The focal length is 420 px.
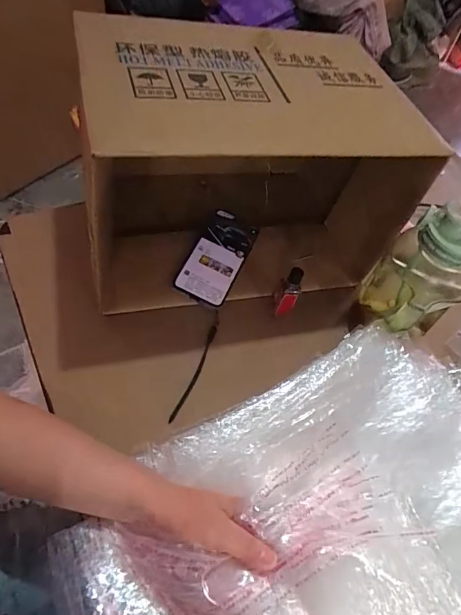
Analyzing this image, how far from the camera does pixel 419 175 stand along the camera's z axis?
0.49 m

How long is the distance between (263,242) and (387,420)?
31.2cm

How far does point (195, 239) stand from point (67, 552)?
410mm

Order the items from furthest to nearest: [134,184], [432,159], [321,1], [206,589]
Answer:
1. [321,1]
2. [134,184]
3. [432,159]
4. [206,589]

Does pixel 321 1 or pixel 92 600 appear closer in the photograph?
pixel 92 600

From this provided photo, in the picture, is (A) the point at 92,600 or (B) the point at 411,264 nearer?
(A) the point at 92,600

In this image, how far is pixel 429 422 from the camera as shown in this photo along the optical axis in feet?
1.56

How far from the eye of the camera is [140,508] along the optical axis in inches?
14.88

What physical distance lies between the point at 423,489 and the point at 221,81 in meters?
0.49

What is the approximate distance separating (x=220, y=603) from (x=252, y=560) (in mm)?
41

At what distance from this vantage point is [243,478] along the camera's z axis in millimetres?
423

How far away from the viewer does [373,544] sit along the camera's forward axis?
0.34m

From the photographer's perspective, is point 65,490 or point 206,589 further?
point 65,490

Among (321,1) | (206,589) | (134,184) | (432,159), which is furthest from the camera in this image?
(321,1)

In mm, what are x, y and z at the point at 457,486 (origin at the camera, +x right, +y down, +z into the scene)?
(242, 190, 443)

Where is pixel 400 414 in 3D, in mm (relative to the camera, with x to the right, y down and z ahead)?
(196, 123, 478)

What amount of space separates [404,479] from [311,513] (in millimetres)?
150

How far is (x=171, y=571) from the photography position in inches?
13.74

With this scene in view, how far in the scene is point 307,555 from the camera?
35.1 centimetres

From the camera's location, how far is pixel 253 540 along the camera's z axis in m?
0.36

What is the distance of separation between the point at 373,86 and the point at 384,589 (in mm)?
537

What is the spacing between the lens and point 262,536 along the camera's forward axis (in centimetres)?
36.4

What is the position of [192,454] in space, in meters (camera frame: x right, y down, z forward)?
(-0.040, 0.156, 0.443)
